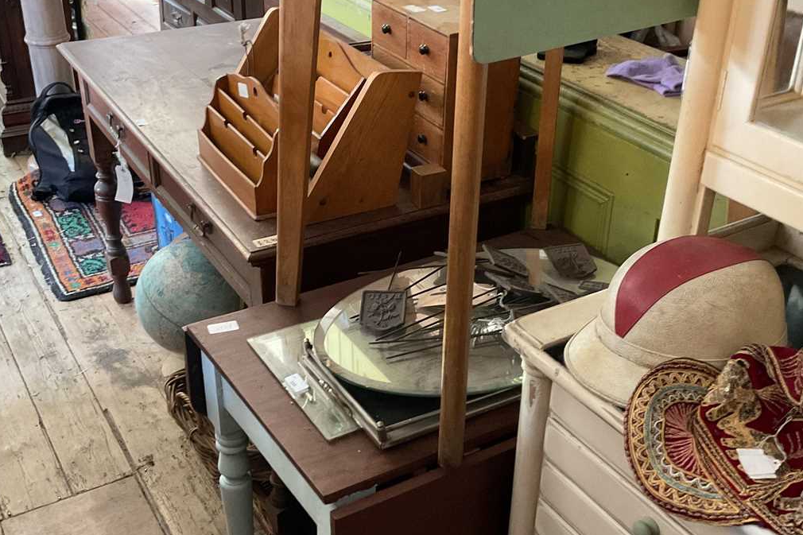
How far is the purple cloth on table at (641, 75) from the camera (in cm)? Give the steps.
Opposite edges: (609, 67), (682, 90)
Physical size ≈ 15.6 cm
Apparent size = √((682 − 609)² + (90 − 67)²) = 77 px
Focal length ≈ 980 px
Depth = focal length × physical size ÷ apparent size = 980 × 15.6 ÷ 77 = 198.5 cm
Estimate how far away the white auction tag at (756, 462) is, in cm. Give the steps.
Opposite edges: (739, 463), (782, 463)
Physical size ≈ 4.7 cm
Apparent size = 782 − 739 = 43 px
Depth = focal length × physical size ÷ apparent size = 980 × 4.7 ÷ 43 = 107.1 cm
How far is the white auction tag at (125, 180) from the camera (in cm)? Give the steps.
Opposite edges: (122, 158), (123, 203)
Physical size ≈ 13.4 cm
Apparent size = √((123 − 122)² + (203 − 158)²) = 45 px
Depth = focal length × physical size ÷ apparent size = 980 × 13.4 ÷ 45 = 291.8 cm
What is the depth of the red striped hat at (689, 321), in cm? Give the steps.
Opposite edges: (563, 362), (779, 278)
Physical size ≈ 28.2 cm
Apparent size = √((779 − 563)² + (362 − 278)²) = 232 px
Depth = focal length × physical size ÷ apparent size = 980 × 28.2 ÷ 232 = 119.1 cm
